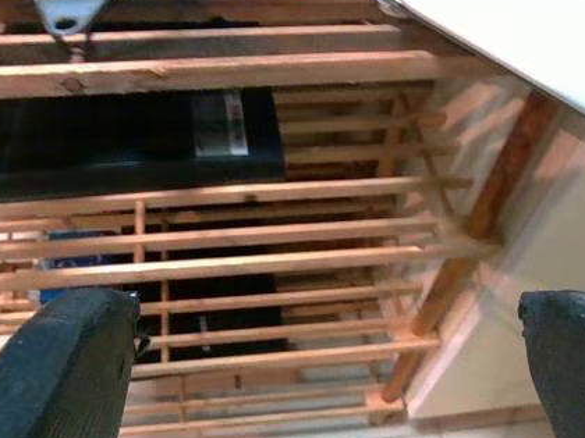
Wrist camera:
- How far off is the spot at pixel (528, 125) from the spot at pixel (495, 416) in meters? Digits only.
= 0.583
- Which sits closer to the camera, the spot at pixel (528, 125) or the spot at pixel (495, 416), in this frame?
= spot at pixel (528, 125)
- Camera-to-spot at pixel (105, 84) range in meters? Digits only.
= 0.303
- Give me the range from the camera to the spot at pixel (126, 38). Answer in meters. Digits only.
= 0.312
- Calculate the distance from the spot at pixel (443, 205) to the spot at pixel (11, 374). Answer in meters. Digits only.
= 0.487
